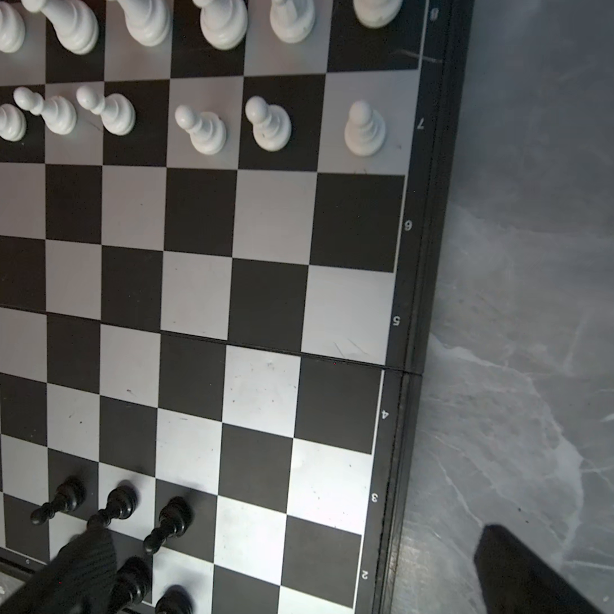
Q: After rotating the picture a whole turn, is the corner pawn at <364, 130> on the left or right of the white pawn at <206, 128>?
A: right
Q: Turn the picture a quarter turn clockwise: would the white pawn at <206, 128> be below or above the corner pawn at <364, 130>?
A: above
